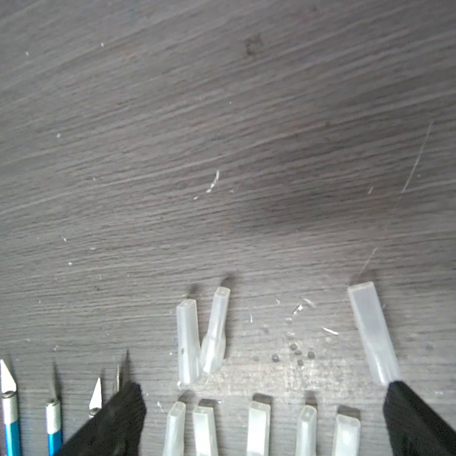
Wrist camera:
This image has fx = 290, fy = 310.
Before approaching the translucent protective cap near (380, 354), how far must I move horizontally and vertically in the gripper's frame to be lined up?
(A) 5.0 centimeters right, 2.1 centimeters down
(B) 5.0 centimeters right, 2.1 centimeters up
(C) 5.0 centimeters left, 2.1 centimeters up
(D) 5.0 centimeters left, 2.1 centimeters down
A
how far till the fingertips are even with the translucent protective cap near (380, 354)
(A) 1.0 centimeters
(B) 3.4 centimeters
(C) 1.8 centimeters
B
